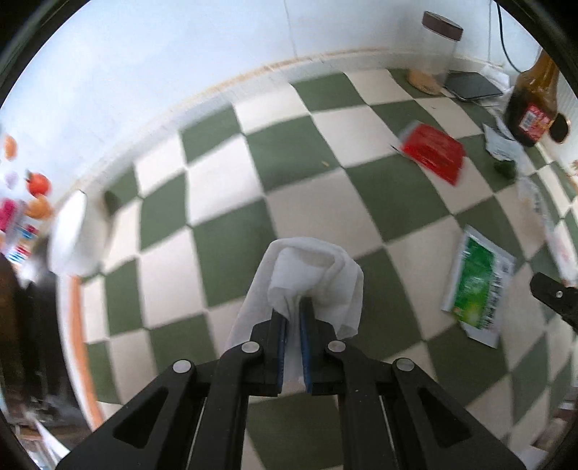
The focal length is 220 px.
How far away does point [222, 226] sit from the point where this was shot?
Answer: 20.7 centimeters.
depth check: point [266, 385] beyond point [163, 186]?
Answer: No.
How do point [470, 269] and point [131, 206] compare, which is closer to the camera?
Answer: Point [470, 269].
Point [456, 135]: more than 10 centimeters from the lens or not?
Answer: Yes.
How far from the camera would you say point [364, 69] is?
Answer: 26.4 centimeters.
